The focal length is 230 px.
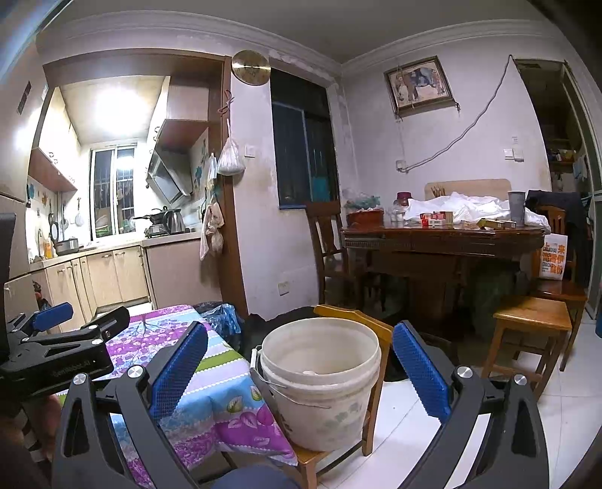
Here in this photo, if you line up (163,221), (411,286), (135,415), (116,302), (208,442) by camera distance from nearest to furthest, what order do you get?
1. (135,415)
2. (208,442)
3. (411,286)
4. (163,221)
5. (116,302)

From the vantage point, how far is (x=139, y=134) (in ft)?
7.79

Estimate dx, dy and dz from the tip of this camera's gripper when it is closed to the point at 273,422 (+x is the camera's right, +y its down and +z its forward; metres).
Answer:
(-0.054, 0.291, 0.246)

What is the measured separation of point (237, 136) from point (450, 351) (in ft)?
5.98

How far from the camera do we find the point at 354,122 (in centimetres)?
209.1

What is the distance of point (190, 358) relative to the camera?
9.9 cm

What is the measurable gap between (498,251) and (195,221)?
224.7 cm

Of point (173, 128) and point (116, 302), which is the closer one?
point (173, 128)

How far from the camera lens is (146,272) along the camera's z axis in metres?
1.32

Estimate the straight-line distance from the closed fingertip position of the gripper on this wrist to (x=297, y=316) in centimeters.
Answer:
145.4

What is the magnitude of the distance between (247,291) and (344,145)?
173.1 centimetres

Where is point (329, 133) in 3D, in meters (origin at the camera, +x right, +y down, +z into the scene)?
(0.301, -1.301, 2.153)

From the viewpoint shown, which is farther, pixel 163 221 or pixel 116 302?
pixel 116 302

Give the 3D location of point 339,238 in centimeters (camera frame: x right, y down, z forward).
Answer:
(34.6, -17.3, 201.2)

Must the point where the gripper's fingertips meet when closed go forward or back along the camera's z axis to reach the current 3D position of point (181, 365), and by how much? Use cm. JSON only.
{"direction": "back", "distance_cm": 3.9}

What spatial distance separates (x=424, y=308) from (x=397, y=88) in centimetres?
194.3

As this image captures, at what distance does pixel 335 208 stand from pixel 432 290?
1161mm

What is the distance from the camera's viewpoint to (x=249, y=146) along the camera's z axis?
1439 millimetres

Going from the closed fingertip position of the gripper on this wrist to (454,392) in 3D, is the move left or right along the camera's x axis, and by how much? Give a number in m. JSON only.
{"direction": "right", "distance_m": 0.059}

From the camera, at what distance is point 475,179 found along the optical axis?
4.335ft

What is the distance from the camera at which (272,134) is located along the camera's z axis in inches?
61.22

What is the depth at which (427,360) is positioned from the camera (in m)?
0.08

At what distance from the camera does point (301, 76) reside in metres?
1.83

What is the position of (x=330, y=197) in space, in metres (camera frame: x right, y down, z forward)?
(0.297, -0.602, 2.231)

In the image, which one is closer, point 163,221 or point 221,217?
point 221,217

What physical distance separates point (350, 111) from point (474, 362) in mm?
2509

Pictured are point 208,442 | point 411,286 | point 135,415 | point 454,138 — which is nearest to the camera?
point 135,415
